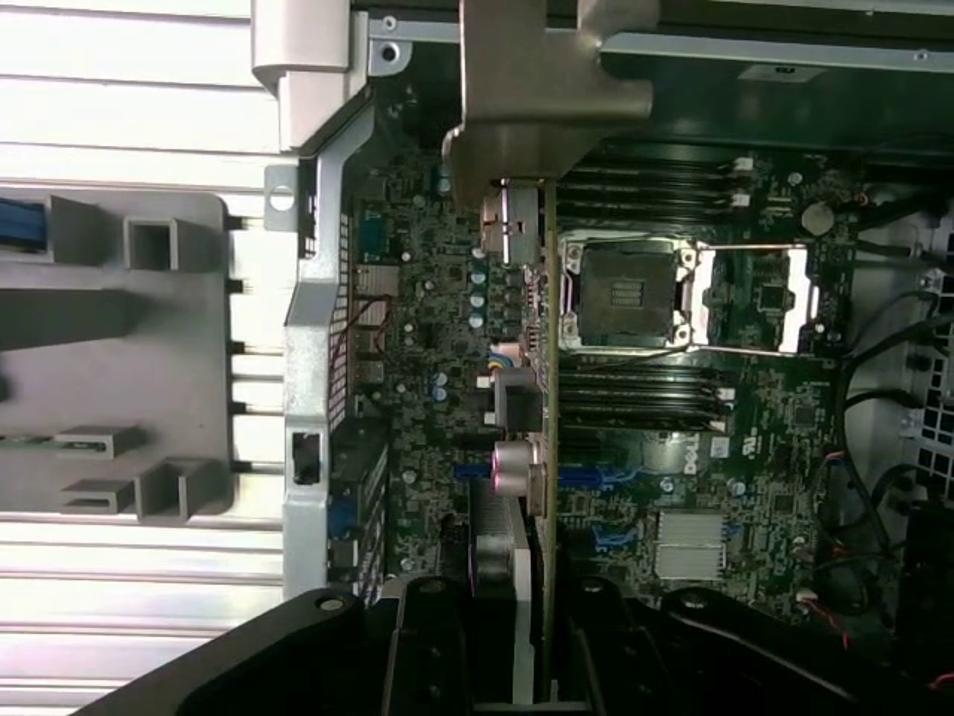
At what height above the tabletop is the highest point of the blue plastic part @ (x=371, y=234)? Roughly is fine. about 3 centimetres
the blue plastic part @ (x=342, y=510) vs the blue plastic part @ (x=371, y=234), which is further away the blue plastic part @ (x=371, y=234)
